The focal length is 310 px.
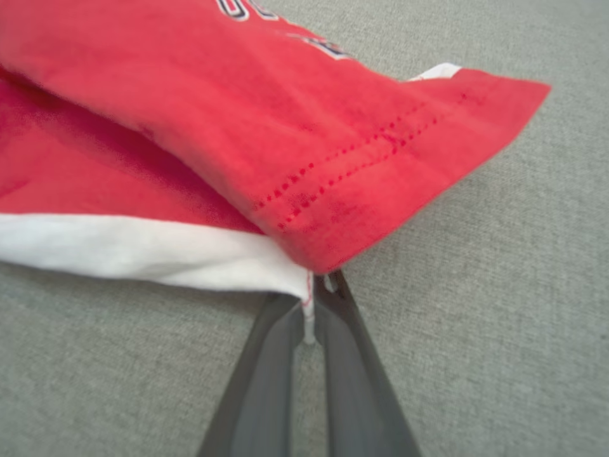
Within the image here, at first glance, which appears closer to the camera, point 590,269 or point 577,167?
point 590,269

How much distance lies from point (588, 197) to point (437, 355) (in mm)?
92

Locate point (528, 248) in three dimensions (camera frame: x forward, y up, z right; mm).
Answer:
(109, -7, 78)

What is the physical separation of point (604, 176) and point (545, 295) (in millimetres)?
68

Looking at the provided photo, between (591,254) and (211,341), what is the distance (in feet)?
0.434

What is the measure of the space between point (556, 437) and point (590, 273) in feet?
0.182

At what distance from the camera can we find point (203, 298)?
0.324 ft

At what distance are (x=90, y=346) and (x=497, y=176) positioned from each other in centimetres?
15.6

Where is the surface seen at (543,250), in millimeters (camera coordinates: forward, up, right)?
(109, -8, 83)

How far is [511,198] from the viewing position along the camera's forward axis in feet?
0.391

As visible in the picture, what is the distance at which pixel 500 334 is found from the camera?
96 millimetres

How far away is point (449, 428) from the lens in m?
0.086

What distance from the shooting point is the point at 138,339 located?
0.094 m

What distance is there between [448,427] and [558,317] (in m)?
0.050

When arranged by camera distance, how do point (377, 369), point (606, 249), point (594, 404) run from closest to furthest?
point (377, 369)
point (594, 404)
point (606, 249)

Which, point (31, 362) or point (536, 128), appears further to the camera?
point (536, 128)

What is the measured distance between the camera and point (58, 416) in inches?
3.46

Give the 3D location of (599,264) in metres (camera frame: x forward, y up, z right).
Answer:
(0.108, -0.012, 0.102)

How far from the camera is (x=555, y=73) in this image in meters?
0.159

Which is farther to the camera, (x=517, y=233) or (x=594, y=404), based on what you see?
(x=517, y=233)

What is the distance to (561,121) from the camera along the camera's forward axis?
142 mm

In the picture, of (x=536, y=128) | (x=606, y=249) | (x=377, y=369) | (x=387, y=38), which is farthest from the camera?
(x=387, y=38)

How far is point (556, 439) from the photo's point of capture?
0.275 feet
